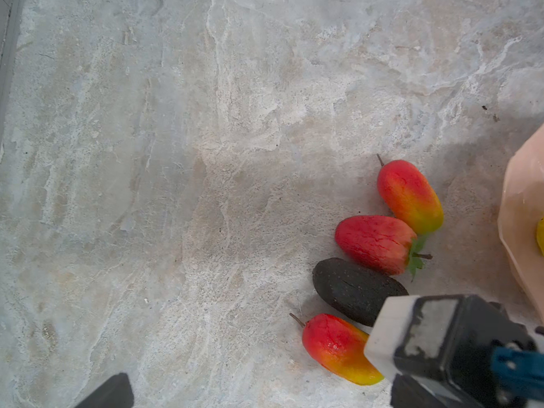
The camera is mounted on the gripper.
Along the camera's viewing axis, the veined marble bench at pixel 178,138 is 31.8 centimetres out.
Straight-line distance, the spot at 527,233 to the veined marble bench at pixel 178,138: 40.6 centimetres.
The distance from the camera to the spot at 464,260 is 30.3 centimetres.
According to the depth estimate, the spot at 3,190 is 29.4 centimetres from the camera.
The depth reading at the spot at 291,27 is 37.3 centimetres.
